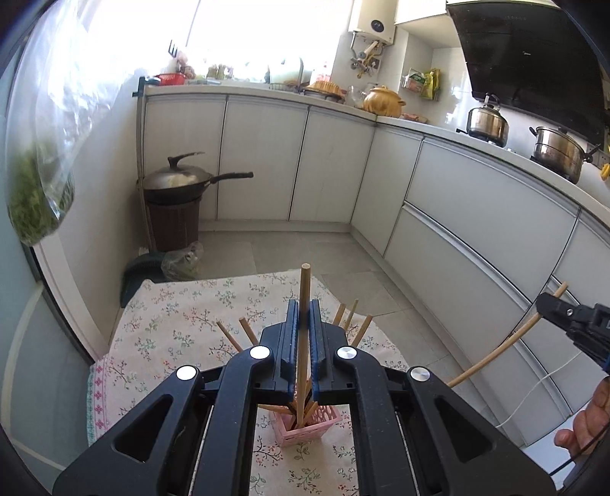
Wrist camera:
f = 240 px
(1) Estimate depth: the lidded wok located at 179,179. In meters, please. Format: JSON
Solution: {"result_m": 0.77}
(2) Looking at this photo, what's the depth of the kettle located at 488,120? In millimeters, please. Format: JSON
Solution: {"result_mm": 695}
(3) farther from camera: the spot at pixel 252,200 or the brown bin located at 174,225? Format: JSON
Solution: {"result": "spot at pixel 252,200"}
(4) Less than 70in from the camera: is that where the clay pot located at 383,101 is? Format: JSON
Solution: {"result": true}
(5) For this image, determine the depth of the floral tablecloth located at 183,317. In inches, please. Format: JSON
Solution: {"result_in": 17}
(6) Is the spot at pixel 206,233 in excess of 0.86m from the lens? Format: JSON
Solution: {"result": true}
